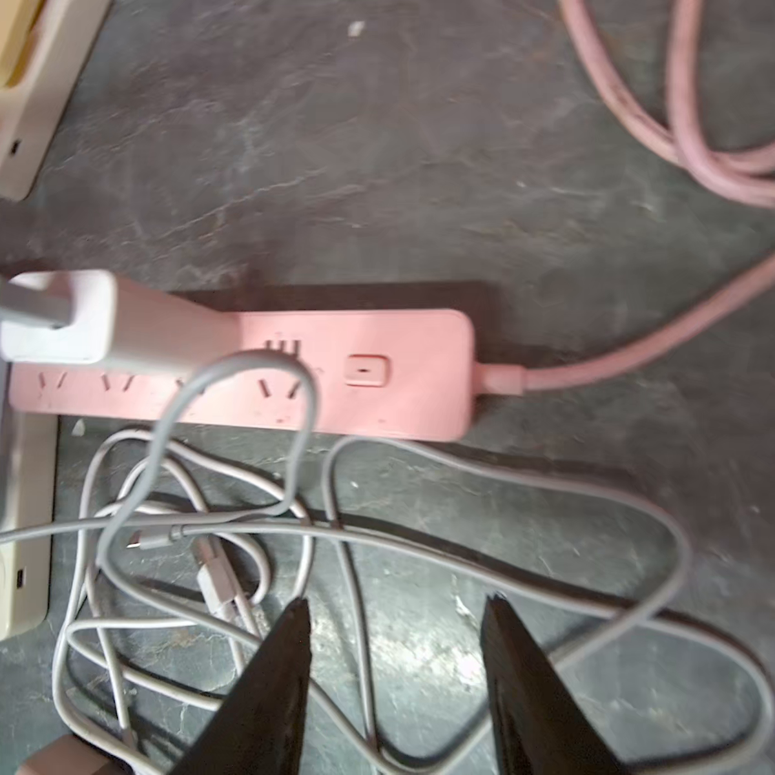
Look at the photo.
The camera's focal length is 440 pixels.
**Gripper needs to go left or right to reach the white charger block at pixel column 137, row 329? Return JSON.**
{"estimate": "left"}

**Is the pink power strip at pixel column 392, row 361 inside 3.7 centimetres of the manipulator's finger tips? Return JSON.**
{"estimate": false}

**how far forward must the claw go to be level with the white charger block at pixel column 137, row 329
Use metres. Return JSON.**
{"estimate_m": 0.060}

